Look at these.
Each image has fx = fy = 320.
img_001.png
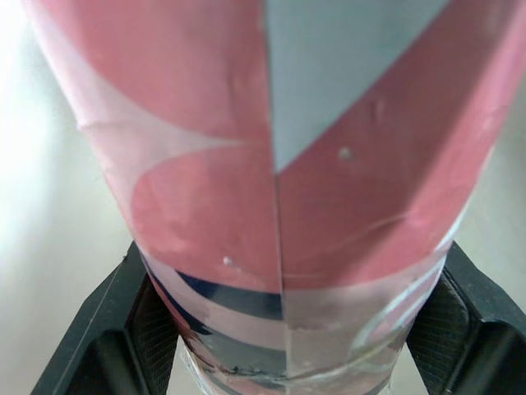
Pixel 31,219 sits 13.4 centimetres from the camera.
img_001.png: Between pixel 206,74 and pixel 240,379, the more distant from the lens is pixel 240,379.
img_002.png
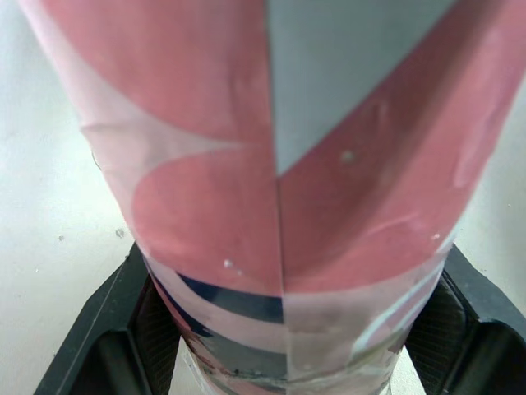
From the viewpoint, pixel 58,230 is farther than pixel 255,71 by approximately 8.3 centimetres.
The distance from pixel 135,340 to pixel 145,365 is 0.7 centimetres.
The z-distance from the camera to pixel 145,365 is 6.4 centimetres.
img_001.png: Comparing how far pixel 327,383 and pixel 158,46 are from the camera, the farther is pixel 327,383.
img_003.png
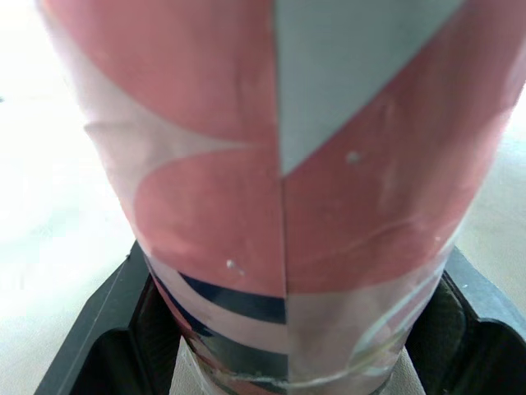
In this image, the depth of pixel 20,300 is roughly 10.1 centimetres.
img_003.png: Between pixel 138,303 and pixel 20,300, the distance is 6.6 centimetres.
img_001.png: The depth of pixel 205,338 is 6.3 centimetres.
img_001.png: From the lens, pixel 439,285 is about 6.5 centimetres away.
